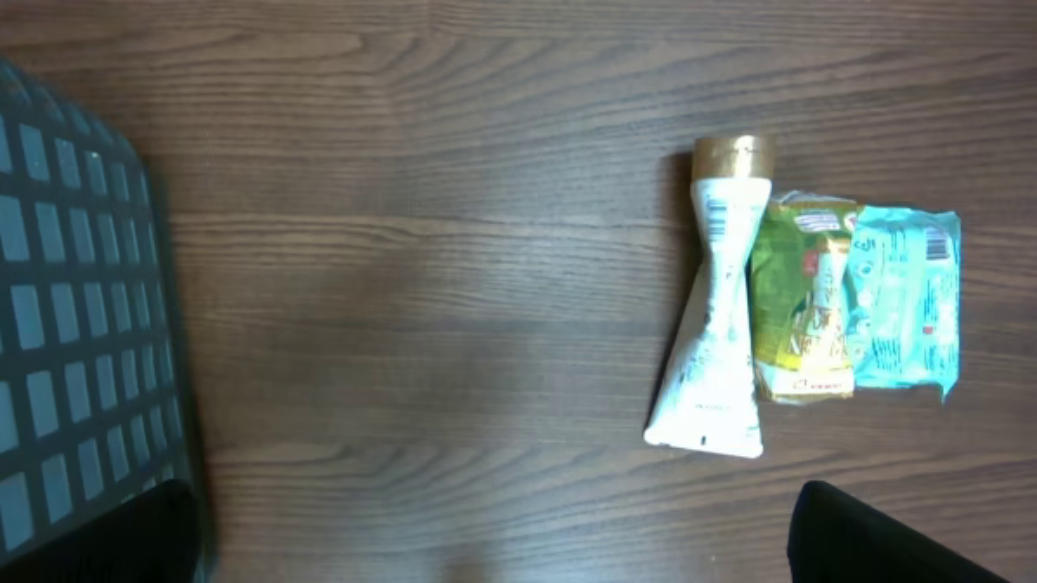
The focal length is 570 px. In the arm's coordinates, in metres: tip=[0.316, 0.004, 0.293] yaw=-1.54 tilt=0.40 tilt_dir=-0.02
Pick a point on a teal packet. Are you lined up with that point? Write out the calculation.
Teal packet: pixel (904, 257)
Going straight down, the gripper lands at: (472, 338)
Error right in the image ≈ 0.285 m
Error up in the image ≈ 0.060 m
Image right, in the arm's axes = (cos(yaw), sin(yaw)) = (cos(-1.54), sin(-1.54)) = (0.031, -1.000)
Image up, in the arm's axes = (-sin(yaw), cos(yaw)) = (1.000, 0.031)
Move = error right × image right + error up × image up = 0.285 × (0.031, -1.000) + 0.060 × (1.000, 0.031) = (0.069, -0.283) m
New position = tip + move = (0.316, 0.004) + (0.069, -0.283) = (0.385, -0.279) m
Length of the move = √(0.069² + (-0.283)²) = 0.291 m
Lined up (within 0.02 m)? 0.291 ≥ 0.02, so no
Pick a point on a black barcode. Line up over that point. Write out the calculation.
Black barcode: pixel (939, 242)
Going straight down, the gripper lands at: (472, 338)
Error right in the image ≈ 0.296 m
Error up in the image ≈ 0.070 m
Image right, in the arm's axes = (cos(yaw), sin(yaw)) = (cos(-1.54), sin(-1.54)) = (0.031, -1.000)
Image up, in the arm's axes = (-sin(yaw), cos(yaw)) = (1.000, 0.031)
Move = error right × image right + error up × image up = 0.296 × (0.031, -1.000) + 0.070 × (1.000, 0.031) = (0.079, -0.294) m
New position = tip + move = (0.316, 0.004) + (0.079, -0.294) = (0.395, -0.290) m
Length of the move = √(0.079² + (-0.294)²) = 0.304 m
Lined up already (within 0.02 m)? 0.304 ≥ 0.02, so no
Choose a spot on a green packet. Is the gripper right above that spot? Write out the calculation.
Green packet: pixel (803, 240)
Going straight down, the gripper lands at: (472, 338)
Error right in the image ≈ 0.201 m
Error up in the image ≈ 0.069 m
Image right, in the arm's axes = (cos(yaw), sin(yaw)) = (cos(-1.54), sin(-1.54)) = (0.031, -1.000)
Image up, in the arm's axes = (-sin(yaw), cos(yaw)) = (1.000, 0.031)
Move = error right × image right + error up × image up = 0.201 × (0.031, -1.000) + 0.069 × (1.000, 0.031) = (0.075, -0.199) m
New position = tip + move = (0.316, 0.004) + (0.075, -0.199) = (0.391, -0.195) m
Length of the move = √(0.075² + (-0.199)²) = 0.213 m
Lined up (within 0.02 m)? 0.213 ≥ 0.02, so no
